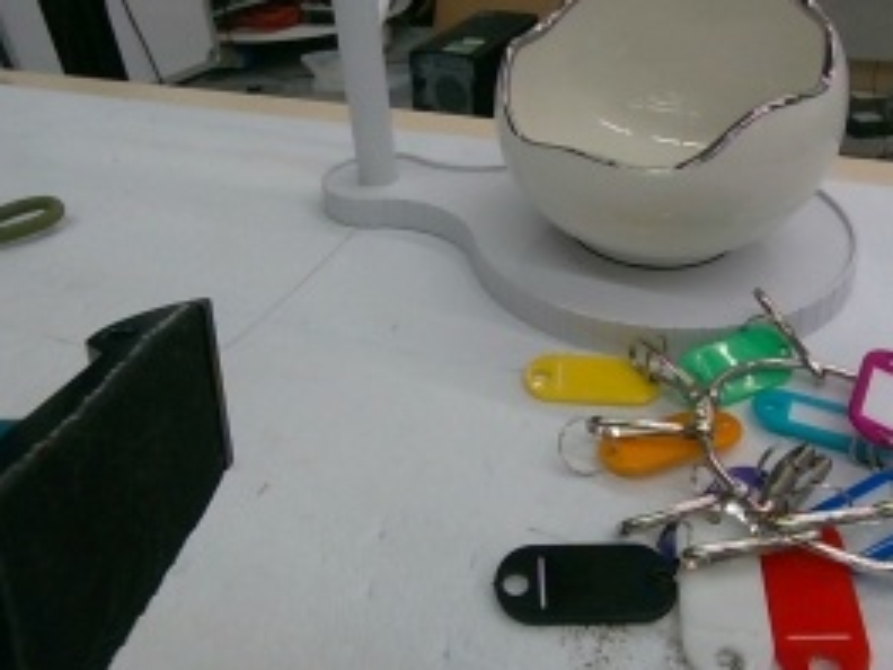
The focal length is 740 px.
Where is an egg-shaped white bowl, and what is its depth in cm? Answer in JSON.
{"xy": [668, 109], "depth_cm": 33.3}
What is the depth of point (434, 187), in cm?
36.6
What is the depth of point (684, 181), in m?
0.245
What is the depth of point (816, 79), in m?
0.272
